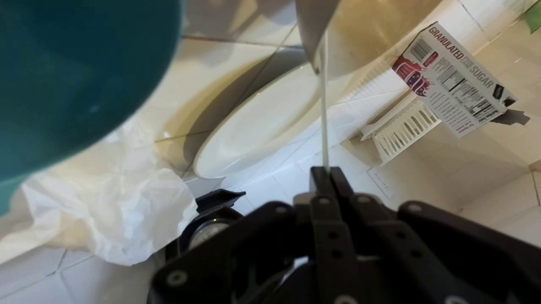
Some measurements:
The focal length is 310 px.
Prompt: Need the farther of the point at column 112, row 59 and the point at column 214, row 212 from the camera.
Response: point at column 214, row 212

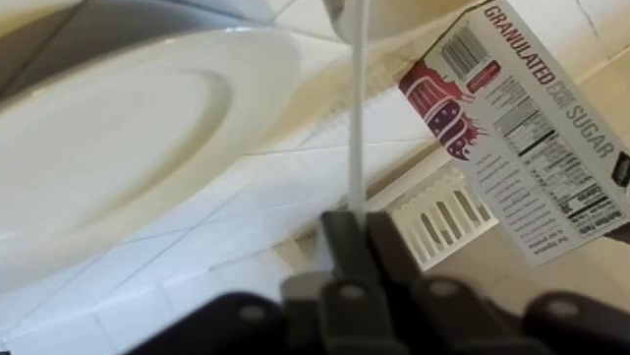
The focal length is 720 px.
Prompt: Need the farther of the point at column 156, row 26 and the point at column 260, row 245 from the camera.
Response: point at column 260, row 245

